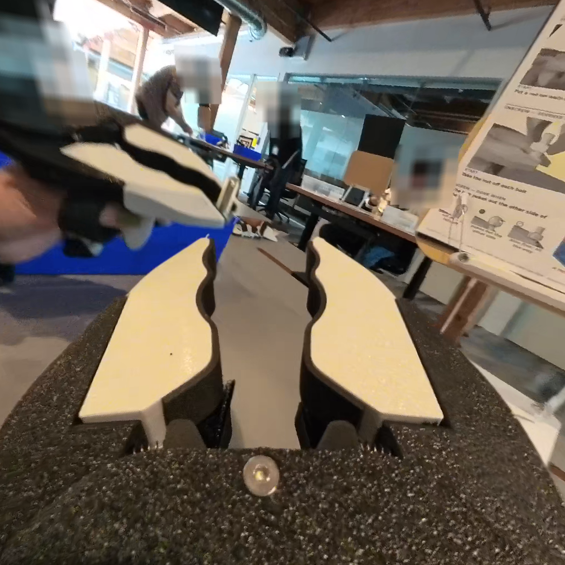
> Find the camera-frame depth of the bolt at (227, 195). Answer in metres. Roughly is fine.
0.17 metres.
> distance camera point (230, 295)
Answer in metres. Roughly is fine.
0.45 metres.
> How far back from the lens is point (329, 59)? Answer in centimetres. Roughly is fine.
482 centimetres.
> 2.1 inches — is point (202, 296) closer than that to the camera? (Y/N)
N.
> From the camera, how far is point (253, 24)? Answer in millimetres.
4474 millimetres.
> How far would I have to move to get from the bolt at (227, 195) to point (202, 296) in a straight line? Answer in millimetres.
99 millimetres.
